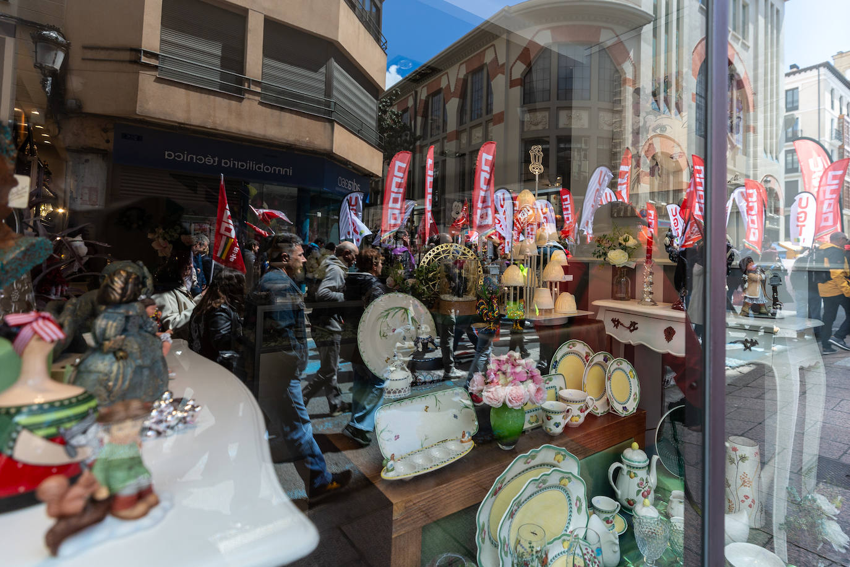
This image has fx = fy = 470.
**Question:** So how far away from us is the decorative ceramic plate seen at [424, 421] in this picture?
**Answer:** 1.38 m.

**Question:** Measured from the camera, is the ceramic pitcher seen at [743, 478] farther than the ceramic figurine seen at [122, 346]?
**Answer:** Yes.

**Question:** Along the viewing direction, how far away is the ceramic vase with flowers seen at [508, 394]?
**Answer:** 1.39 m.

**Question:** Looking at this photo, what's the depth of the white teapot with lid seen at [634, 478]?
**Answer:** 1.55 m.

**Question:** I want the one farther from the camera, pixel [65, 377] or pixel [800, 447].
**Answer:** Pixel [800, 447].

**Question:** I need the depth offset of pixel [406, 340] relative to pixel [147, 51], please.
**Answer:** 0.62 m.

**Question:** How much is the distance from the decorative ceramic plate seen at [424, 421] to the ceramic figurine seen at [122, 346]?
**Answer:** 0.89 m.

